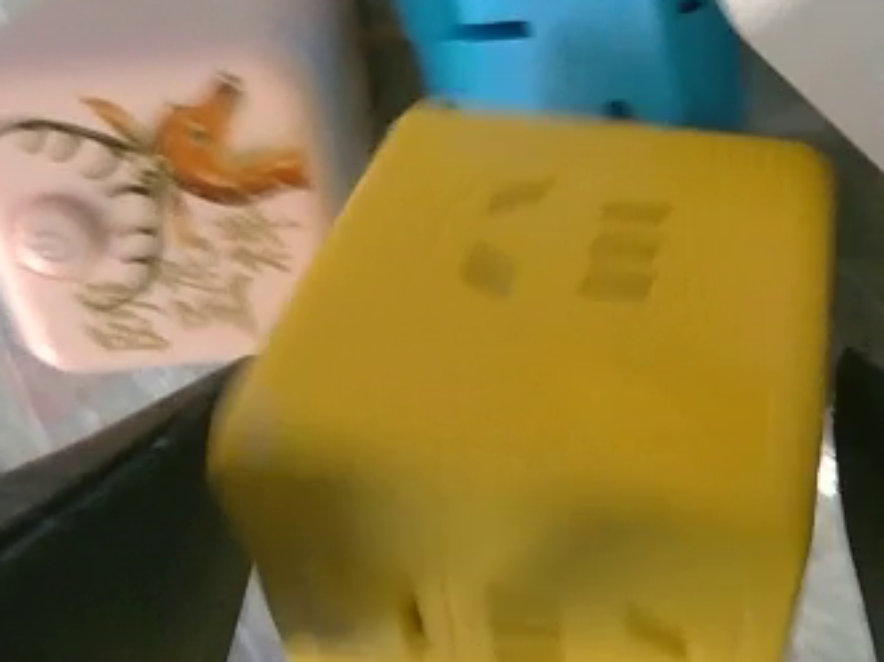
Operator: Suppose a pointer is wrongly resting on the plug at (511, 457) instead of the cube at (156, 137). To fix it, should it slide right or left in the picture?
Robot: left
Operator: If the gripper moved left, as seen from its wrist camera, would that carry it toward the cube at (156, 137)?
Robot: yes
Operator: A list sorted from nearest to farthest from the camera puts the plug at (511, 457) before the cube at (156, 137). Is that order wrong or correct?
Robot: correct
